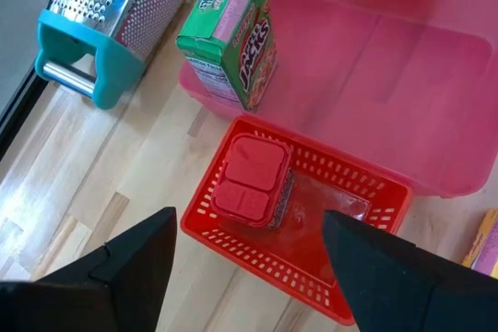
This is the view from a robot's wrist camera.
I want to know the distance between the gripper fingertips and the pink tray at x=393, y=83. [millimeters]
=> 263 mm.
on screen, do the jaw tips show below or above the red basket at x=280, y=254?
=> Above.
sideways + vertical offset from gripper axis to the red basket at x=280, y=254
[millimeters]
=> 44 mm to the right, 116 mm down.
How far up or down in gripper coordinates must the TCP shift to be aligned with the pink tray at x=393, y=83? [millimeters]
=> 35 mm up.
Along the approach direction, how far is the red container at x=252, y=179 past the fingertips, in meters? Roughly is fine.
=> 0.11 m.
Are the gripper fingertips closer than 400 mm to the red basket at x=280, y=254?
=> Yep.
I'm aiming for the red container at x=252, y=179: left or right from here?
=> Right.
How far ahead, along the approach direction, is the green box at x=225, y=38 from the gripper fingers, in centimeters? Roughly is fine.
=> 13 cm.
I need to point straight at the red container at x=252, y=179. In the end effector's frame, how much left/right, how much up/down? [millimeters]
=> 11 mm to the right, 27 mm down.
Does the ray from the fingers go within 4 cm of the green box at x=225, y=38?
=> Nope.
